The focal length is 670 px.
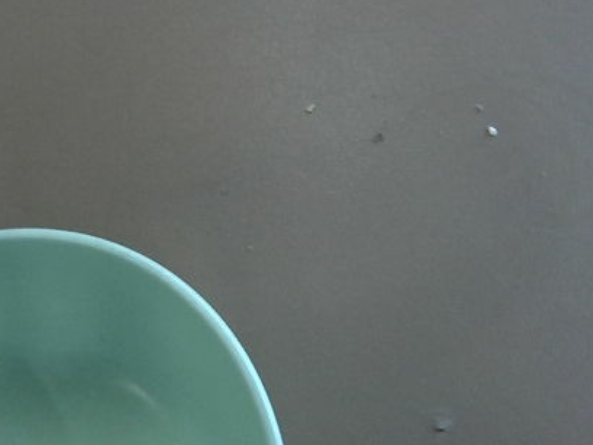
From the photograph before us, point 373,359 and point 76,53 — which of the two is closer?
point 373,359

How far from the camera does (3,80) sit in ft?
0.814

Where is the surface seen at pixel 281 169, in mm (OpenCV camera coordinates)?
(-5, -18, 229)

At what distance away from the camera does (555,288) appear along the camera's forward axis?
0.690 feet

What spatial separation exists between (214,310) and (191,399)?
1.12 inches

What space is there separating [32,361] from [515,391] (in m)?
0.144

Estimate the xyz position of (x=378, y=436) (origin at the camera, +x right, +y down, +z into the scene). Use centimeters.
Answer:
(2.3, 6.2, 19.8)

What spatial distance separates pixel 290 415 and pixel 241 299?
3.8cm

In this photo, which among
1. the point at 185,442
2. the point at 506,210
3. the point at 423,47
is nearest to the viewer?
the point at 185,442

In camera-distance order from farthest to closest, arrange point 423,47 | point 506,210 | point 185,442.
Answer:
1. point 423,47
2. point 506,210
3. point 185,442

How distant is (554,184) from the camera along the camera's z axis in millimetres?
222

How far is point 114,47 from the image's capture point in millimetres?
251

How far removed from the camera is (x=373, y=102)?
236 mm

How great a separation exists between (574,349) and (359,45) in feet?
0.405

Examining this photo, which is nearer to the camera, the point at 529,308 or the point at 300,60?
the point at 529,308

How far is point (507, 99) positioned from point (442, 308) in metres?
0.077

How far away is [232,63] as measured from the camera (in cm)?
24.5

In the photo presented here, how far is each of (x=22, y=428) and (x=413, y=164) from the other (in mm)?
150

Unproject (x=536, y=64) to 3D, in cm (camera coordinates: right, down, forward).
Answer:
(8.2, -5.4, 23.8)

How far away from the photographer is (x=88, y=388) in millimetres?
205

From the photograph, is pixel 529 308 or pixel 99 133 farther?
pixel 99 133

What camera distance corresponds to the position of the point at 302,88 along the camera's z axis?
240mm

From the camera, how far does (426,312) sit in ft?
0.688
